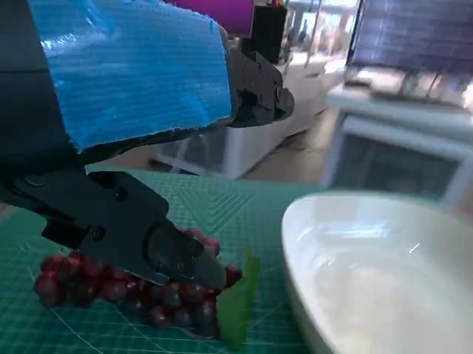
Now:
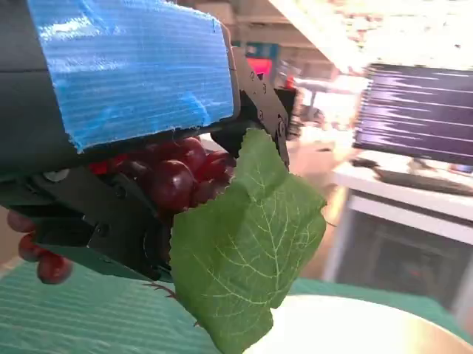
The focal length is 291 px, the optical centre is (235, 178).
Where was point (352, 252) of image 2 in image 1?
[343, 175]
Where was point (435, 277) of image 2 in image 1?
[420, 191]
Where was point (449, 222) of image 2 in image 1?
[438, 136]
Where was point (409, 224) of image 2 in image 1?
[400, 142]
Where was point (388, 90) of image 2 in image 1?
[383, 0]
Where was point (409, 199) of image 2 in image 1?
[401, 117]
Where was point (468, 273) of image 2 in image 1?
[449, 184]
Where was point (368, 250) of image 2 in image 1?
[358, 172]
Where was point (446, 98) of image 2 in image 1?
[444, 5]
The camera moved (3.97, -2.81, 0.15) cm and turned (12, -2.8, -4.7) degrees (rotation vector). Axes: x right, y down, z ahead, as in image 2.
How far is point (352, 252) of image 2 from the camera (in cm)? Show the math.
In image 1: (343, 175)
Lens distortion: small
Without the rotation = (343, 175) rotated by (-12, 2.8, 4.7) degrees = (360, 247)
Disparity in x = 360 − 352 = 8 px, too small to triangulate
Estimated depth ≈ 153.0 cm
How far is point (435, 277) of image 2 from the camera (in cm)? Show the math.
In image 1: (420, 191)
Lens distortion: small
Without the rotation = (420, 191) rotated by (-12, 2.8, 4.7) degrees = (444, 272)
Disparity in x = 444 − 435 = 9 px, too small to triangulate
Estimated depth ≈ 135.0 cm
